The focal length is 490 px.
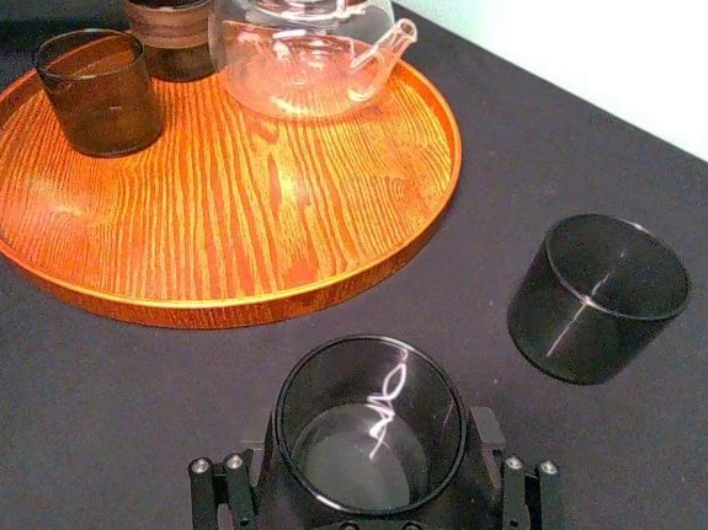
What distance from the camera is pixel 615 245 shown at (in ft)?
0.82

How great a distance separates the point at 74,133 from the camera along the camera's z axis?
1.028ft

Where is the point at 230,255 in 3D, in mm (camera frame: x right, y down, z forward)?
(-71, -6, 278)

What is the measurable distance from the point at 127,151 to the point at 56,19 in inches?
9.82

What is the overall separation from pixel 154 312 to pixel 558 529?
7.62 inches

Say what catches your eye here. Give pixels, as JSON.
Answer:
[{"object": "glass", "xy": [371, 422]}]

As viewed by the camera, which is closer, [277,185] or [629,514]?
[629,514]

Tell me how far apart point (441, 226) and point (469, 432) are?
164mm

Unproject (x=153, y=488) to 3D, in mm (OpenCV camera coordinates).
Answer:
(-82, 92, 195)

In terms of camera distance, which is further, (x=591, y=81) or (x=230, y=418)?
(x=591, y=81)

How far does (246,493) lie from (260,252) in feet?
0.52

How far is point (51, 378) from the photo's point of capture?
0.23 m

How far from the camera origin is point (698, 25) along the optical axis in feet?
1.15

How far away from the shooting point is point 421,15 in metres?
0.52

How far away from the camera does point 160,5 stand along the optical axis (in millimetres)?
402

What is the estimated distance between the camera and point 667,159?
0.37 m

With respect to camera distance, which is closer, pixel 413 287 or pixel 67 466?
pixel 67 466

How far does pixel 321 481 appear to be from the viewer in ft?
0.62
